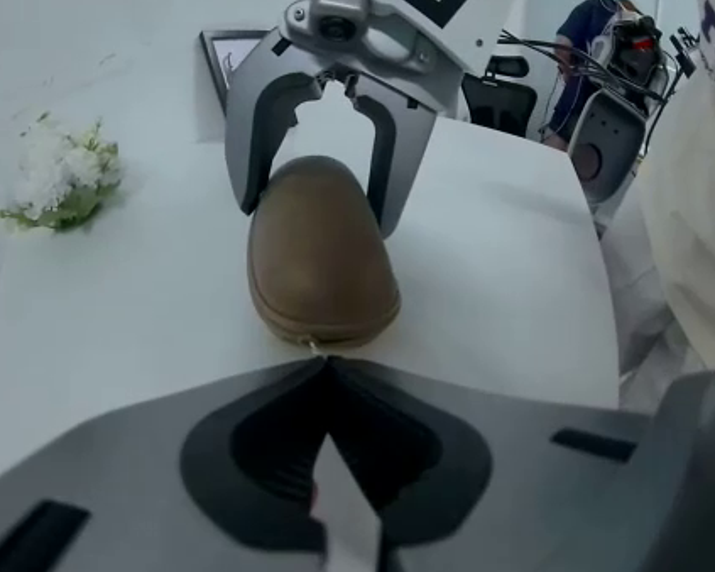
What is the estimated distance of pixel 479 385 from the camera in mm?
130

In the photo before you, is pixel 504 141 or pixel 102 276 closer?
pixel 102 276

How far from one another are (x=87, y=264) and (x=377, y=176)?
0.818 ft

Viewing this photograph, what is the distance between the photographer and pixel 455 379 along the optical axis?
0.131m

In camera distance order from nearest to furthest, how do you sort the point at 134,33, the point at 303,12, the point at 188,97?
the point at 303,12 → the point at 134,33 → the point at 188,97

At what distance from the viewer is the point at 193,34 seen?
236mm

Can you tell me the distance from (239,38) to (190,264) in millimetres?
446

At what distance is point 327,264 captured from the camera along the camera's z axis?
0.350ft

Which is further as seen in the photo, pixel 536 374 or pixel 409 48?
pixel 536 374

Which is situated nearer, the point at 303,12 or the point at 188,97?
the point at 303,12

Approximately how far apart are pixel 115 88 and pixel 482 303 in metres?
0.523

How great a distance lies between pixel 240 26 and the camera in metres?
0.283

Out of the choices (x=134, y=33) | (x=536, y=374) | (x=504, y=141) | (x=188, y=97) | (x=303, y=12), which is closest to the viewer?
(x=303, y=12)

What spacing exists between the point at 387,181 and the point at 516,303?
122 millimetres

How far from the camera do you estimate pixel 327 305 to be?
0.118 m

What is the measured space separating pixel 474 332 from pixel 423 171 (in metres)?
0.231

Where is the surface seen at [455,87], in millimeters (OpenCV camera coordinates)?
(57, -104, 109)

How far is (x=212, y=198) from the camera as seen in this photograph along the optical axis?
0.767 feet

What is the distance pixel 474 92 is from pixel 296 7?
169.2 cm

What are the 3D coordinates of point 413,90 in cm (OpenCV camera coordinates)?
(3.2, -10.0, 10.9)

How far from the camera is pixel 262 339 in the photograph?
138mm

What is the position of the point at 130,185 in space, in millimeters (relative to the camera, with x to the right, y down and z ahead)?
(-303, -124, 245)

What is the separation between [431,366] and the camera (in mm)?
135
